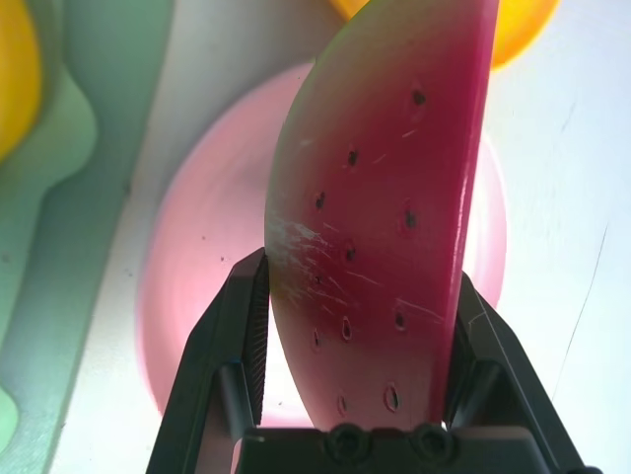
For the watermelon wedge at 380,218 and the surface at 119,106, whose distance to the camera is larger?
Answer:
The surface at 119,106 is the farther one.
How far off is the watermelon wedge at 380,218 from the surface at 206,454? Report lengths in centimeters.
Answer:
About 5.6 centimeters, straight-line.
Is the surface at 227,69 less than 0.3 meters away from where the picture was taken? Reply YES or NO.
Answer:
YES
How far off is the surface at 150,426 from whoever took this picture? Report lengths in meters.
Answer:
Roughly 0.153 meters from the viewpoint.
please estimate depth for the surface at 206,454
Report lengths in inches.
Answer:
I'd say 2.6 inches.
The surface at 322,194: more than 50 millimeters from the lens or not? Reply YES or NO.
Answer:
YES
